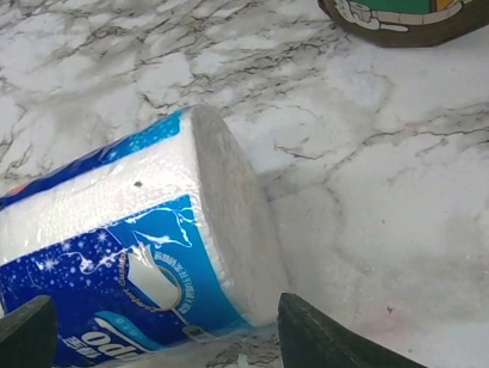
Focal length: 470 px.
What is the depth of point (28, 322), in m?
0.124
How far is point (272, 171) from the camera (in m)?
0.273
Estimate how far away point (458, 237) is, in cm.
22.1
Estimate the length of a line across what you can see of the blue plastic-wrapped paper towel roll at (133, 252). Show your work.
Physical span ≈ 9.0 cm
Endpoints: (104, 147), (161, 349)
Span in pixels = √((161 − 104)² + (349 − 147)²) = 210 px
